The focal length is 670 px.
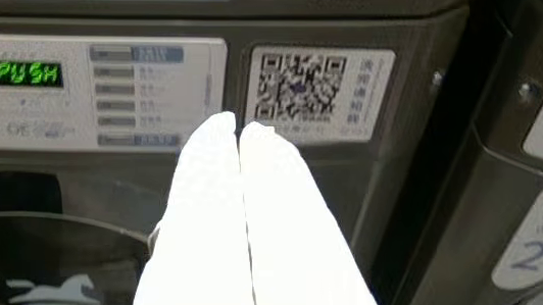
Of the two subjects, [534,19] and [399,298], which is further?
[399,298]

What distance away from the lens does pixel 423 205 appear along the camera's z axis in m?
0.692

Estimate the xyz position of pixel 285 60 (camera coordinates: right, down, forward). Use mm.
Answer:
(8, -64, 480)

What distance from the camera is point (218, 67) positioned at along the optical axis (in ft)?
1.541

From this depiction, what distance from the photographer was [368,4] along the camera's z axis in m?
0.453

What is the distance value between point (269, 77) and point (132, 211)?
18.4 cm

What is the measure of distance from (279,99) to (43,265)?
0.311m

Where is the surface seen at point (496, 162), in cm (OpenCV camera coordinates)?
(18.2, 0.9, 58.6)

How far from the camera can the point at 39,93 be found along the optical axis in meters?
0.466

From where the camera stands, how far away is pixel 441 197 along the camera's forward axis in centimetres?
65.7

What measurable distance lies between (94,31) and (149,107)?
0.242ft

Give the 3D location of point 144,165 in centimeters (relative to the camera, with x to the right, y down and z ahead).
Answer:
(-10.2, 1.0, 52.6)

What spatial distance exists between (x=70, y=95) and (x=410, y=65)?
242mm

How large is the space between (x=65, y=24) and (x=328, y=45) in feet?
0.582

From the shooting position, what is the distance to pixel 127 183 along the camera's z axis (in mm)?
540

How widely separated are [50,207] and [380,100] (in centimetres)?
29.0

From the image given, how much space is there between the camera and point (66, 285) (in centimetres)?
66.8

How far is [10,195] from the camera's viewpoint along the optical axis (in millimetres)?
556

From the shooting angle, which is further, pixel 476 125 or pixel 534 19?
pixel 476 125

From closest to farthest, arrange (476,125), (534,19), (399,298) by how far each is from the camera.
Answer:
(534,19) → (476,125) → (399,298)

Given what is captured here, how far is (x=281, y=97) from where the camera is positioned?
0.502m

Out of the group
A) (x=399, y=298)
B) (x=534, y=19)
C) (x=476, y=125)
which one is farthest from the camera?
(x=399, y=298)
